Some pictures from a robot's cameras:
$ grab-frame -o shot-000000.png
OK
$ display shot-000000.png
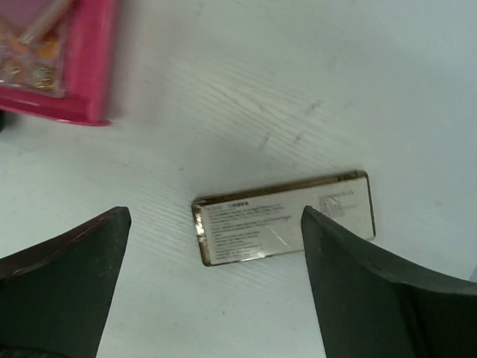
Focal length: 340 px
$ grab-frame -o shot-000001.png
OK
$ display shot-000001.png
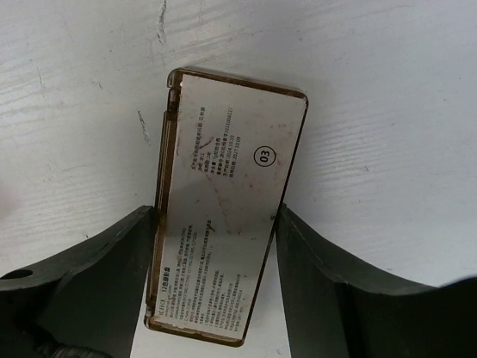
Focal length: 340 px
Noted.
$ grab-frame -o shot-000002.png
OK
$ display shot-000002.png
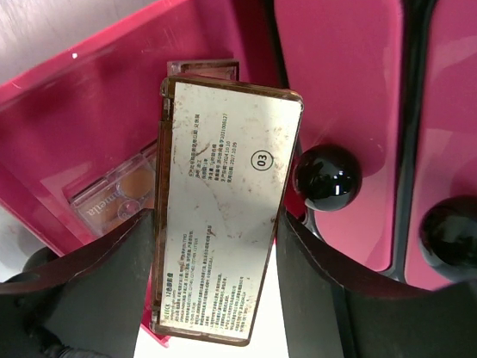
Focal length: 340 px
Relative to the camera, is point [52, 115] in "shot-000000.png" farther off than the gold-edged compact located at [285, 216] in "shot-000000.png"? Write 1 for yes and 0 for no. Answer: 0
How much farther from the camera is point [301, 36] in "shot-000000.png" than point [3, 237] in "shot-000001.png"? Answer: 7.3 cm
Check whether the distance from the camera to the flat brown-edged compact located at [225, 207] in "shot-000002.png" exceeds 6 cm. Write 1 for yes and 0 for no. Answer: 1
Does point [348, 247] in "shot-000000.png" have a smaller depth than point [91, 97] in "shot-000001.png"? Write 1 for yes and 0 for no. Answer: 1
